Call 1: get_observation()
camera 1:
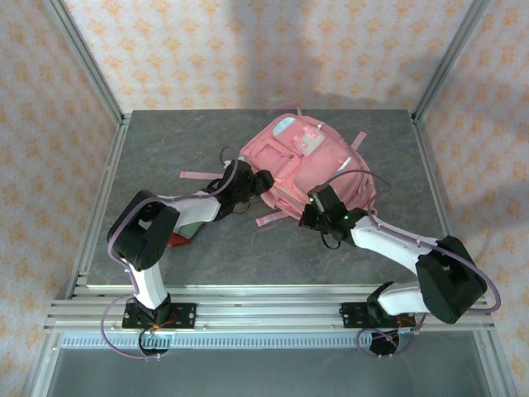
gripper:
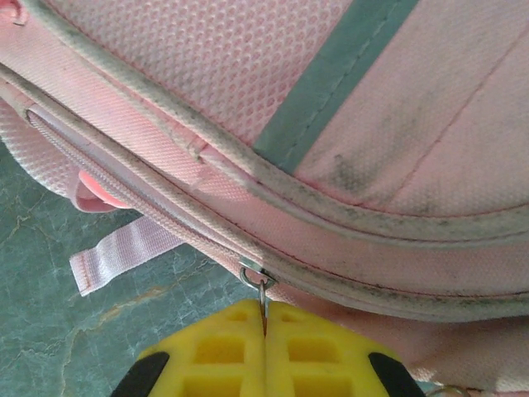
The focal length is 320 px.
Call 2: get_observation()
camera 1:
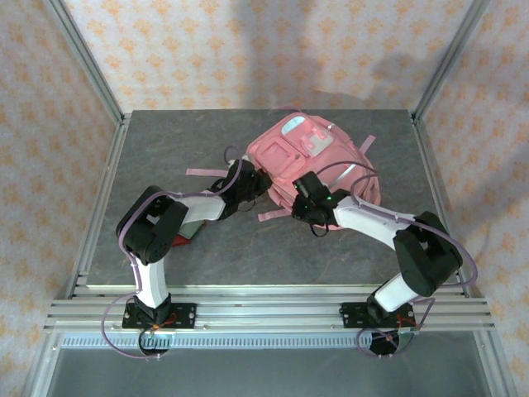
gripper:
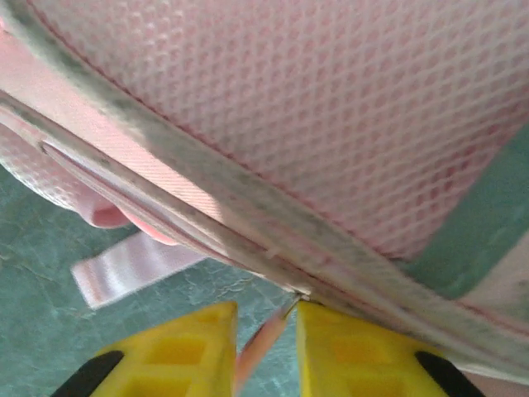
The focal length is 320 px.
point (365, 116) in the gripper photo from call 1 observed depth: 72 mm
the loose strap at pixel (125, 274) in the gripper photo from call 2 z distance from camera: 173 mm
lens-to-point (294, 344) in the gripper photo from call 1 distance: 70 mm
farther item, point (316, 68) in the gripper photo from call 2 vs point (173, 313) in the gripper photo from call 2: Point (173, 313) in the gripper photo from call 2
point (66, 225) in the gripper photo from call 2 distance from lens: 184 mm
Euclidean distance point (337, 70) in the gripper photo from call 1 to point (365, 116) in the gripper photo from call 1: 12 mm
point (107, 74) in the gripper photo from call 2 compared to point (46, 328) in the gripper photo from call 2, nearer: Point (107, 74) in the gripper photo from call 2
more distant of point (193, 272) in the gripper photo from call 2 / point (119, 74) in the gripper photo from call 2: Point (193, 272) in the gripper photo from call 2
